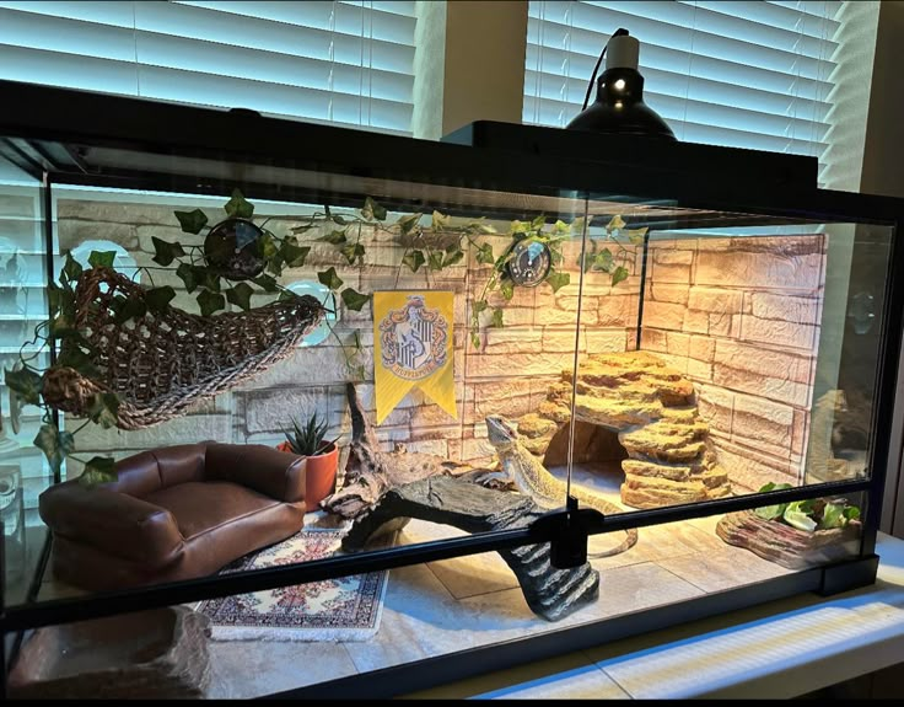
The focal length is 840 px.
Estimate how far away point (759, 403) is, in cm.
153.1
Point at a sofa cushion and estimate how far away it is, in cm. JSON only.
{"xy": [209, 504], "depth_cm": 114.6}
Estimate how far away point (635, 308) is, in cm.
142.6
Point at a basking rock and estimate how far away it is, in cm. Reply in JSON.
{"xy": [636, 426], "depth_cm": 151.6}
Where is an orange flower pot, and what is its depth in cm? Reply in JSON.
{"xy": [321, 476], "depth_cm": 119.2}
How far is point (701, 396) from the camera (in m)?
1.540
